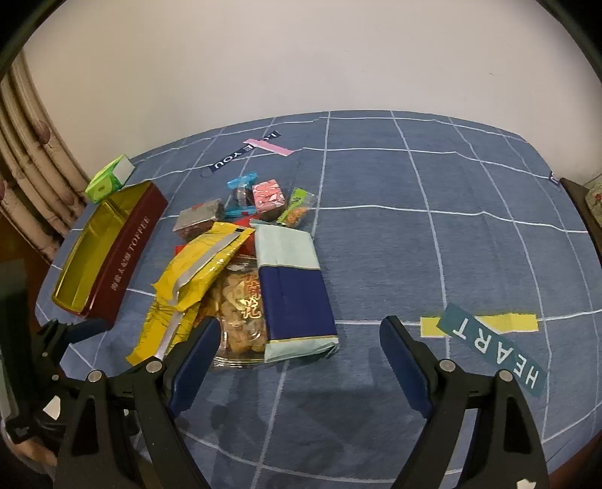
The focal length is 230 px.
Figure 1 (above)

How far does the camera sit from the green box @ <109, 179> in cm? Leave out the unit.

42.4

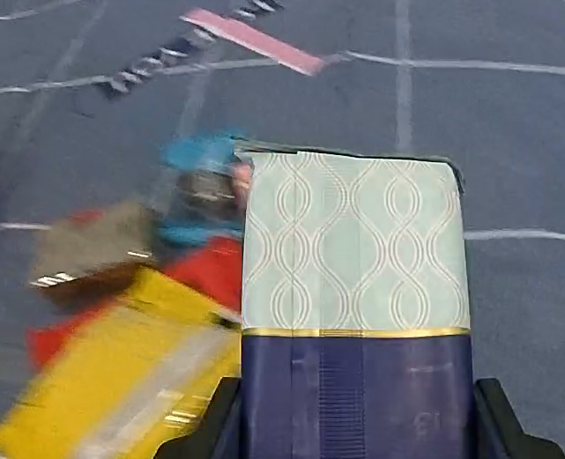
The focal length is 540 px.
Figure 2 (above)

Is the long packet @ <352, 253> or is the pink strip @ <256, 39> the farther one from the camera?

pink strip

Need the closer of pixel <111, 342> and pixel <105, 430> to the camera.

pixel <105, 430>

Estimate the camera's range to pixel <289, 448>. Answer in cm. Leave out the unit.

10.4

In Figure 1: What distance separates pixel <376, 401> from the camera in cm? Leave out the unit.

13.7

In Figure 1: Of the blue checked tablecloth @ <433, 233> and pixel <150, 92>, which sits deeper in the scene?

pixel <150, 92>

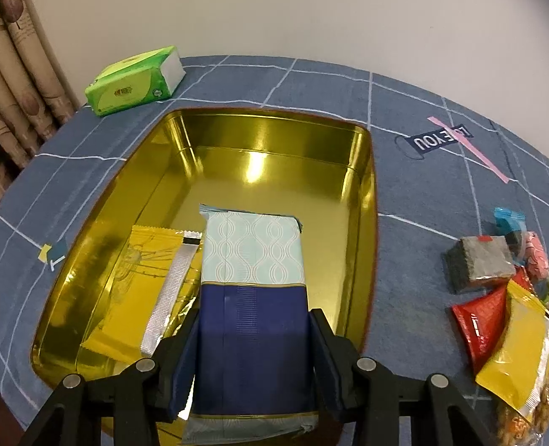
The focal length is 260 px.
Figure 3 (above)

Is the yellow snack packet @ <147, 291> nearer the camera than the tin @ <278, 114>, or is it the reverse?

yellow snack packet

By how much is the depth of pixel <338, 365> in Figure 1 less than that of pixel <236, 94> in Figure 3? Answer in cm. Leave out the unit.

15.3

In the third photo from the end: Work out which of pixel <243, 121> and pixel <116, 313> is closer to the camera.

pixel <116, 313>

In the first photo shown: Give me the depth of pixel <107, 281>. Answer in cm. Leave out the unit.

21.8

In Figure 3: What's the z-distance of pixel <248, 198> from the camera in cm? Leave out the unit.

20.8

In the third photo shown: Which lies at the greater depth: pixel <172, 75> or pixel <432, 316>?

pixel <172, 75>

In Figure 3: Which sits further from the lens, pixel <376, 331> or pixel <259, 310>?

pixel <376, 331>

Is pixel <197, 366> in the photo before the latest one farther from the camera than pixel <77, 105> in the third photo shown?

no

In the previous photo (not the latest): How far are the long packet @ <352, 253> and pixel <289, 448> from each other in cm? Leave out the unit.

4.7

